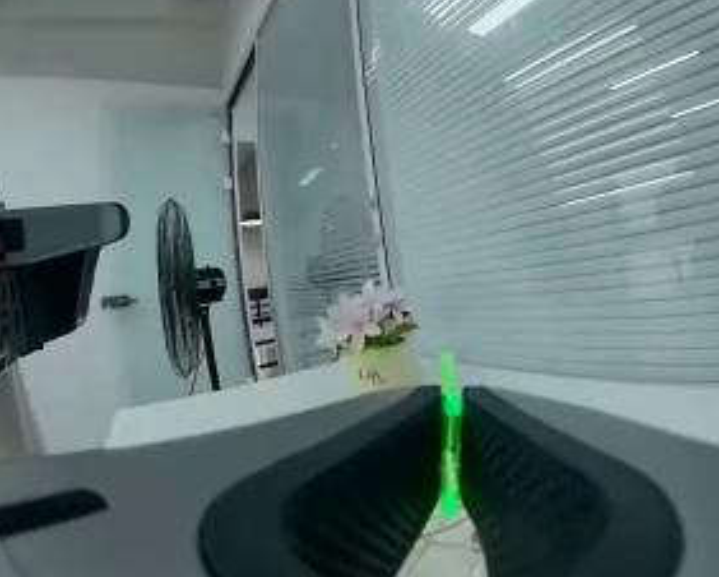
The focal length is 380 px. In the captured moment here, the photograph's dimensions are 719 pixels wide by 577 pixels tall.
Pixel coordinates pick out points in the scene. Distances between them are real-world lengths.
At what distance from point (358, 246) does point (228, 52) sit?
228.1 cm

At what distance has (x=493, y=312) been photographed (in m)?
0.68

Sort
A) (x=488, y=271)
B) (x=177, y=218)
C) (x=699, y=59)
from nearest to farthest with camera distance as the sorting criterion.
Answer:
(x=699, y=59) → (x=488, y=271) → (x=177, y=218)

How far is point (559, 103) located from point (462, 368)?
0.53 meters

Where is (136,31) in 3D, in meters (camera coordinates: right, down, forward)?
(-1.785, -1.799, 2.408)

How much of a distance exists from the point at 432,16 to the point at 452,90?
19.3 centimetres

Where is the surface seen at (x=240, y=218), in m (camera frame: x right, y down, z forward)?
(-0.814, -0.454, 2.616)

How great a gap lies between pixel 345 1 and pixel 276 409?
3.560ft

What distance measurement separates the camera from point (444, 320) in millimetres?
806

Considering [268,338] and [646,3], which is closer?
[646,3]

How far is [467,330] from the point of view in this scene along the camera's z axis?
75.1 centimetres

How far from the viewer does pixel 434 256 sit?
0.80 meters

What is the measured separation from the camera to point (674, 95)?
12.94 inches

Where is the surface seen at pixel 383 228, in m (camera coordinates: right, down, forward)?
(0.057, -0.145, 0.936)

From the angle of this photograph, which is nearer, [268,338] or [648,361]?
[648,361]

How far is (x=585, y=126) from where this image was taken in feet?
1.48

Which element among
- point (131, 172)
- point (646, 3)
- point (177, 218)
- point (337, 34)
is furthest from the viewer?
point (131, 172)

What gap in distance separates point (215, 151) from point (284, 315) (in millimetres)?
1500

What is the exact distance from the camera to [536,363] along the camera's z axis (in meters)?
0.61

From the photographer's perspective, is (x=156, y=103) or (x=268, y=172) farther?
(x=156, y=103)

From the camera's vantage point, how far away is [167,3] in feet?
8.10

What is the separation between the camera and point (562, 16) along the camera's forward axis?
1.419ft

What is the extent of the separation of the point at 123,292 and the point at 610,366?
2.58 meters
